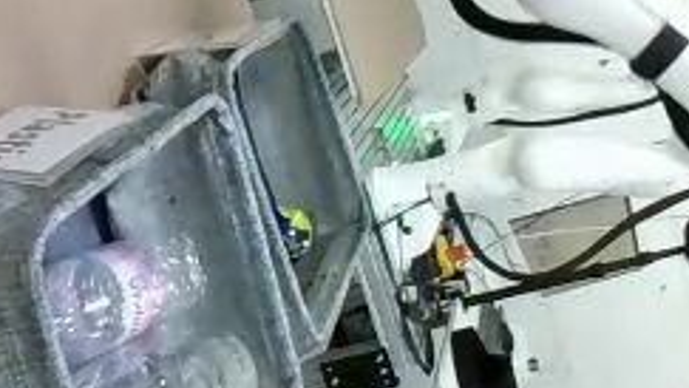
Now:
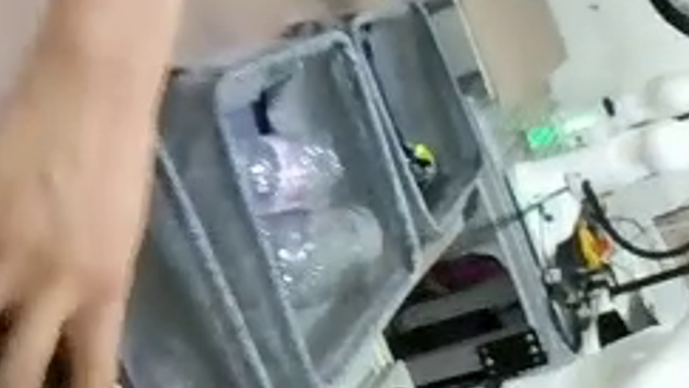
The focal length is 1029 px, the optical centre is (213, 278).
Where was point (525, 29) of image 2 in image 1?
[388, 16]
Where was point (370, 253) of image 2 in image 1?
out of view
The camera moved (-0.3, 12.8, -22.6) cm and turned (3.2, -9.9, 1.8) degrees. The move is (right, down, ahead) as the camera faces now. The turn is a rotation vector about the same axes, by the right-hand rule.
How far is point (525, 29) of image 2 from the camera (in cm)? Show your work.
Match in image 1: (388, 16)
Lens distortion: too large to triangulate
Estimated depth ≈ 253.0 cm
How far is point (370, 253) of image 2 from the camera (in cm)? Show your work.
Match in image 1: out of view, so can't triangulate
Estimated depth ≈ 85.6 cm
